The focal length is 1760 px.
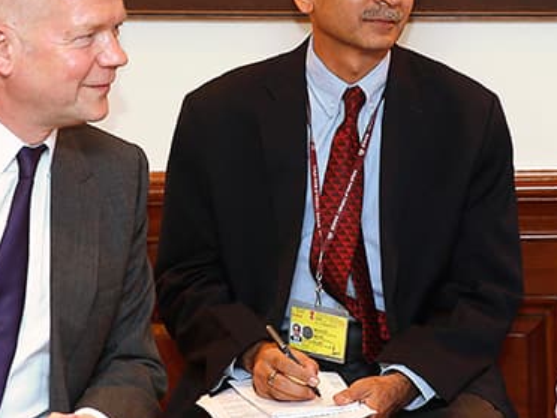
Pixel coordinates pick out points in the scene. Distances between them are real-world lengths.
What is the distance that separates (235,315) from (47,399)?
758 mm

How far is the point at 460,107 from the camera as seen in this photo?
412 cm

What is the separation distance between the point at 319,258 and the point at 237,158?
1.02 ft

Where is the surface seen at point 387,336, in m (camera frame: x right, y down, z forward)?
(0.25, 0.29, 4.04)

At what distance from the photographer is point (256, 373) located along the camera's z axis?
3.81 metres

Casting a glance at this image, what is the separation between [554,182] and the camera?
4.54 meters

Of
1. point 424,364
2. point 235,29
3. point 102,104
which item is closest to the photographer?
point 102,104

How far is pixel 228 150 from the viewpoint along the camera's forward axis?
4.13m

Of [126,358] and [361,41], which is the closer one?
[126,358]

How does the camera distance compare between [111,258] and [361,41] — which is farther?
[361,41]

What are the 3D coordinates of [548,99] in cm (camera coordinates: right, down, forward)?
(72, -29, 462)

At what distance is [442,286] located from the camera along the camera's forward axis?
4.09 meters

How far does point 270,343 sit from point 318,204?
1.24ft

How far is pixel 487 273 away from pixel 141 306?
3.19 feet

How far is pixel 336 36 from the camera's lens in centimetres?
413

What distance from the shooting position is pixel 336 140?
4135 millimetres

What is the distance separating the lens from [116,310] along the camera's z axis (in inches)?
134

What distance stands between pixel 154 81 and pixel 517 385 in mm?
1251

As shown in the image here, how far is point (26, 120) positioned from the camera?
10.7 ft

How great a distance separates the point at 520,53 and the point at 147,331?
1.58 m

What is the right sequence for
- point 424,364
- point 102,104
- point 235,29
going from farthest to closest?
point 235,29
point 424,364
point 102,104

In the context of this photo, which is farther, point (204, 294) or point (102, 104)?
point (204, 294)

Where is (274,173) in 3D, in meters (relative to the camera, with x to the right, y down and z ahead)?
(-0.01, -0.08, 4.09)
